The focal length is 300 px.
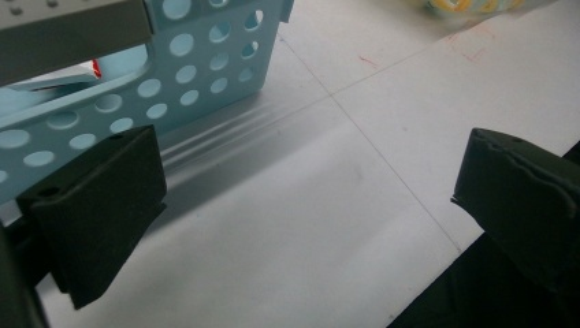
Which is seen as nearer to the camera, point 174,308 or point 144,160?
point 144,160

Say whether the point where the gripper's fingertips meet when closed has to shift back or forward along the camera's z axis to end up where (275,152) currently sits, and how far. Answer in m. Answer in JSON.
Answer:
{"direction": "forward", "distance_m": 0.045}

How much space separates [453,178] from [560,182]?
0.115m

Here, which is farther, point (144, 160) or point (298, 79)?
point (298, 79)

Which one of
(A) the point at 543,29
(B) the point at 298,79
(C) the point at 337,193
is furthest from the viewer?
(A) the point at 543,29

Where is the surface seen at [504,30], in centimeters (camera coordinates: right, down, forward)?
(17.3, -10.8, 23.8)

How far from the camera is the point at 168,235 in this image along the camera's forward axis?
0.411 feet

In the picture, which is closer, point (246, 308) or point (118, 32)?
point (118, 32)

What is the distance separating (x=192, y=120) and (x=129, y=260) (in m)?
0.070

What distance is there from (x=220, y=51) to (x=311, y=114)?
0.065 m

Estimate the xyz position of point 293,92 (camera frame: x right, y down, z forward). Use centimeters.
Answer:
(0.2, -4.2, 17.2)

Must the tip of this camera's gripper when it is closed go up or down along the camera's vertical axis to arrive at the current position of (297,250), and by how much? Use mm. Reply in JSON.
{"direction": "down", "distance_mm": 43}

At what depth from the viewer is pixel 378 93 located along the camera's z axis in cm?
18.3

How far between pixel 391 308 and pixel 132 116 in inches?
5.34

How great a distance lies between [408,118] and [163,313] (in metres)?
0.161

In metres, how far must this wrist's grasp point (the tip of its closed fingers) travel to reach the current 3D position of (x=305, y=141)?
0.051

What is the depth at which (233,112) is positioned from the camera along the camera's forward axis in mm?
158

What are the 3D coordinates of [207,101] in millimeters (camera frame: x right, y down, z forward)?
(-40, -30, 144)

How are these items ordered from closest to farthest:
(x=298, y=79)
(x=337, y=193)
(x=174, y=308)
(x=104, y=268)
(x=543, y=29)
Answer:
(x=104, y=268) < (x=174, y=308) < (x=337, y=193) < (x=298, y=79) < (x=543, y=29)

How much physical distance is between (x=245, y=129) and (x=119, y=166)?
91 millimetres

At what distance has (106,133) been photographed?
116 millimetres

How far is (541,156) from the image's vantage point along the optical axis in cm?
6.6

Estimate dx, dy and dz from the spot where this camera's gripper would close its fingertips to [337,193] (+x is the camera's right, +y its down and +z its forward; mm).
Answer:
(19, 19, 40)

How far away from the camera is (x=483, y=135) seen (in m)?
0.075

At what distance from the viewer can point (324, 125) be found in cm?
16.5

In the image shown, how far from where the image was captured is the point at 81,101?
9.5 cm

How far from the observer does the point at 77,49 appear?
0.227ft
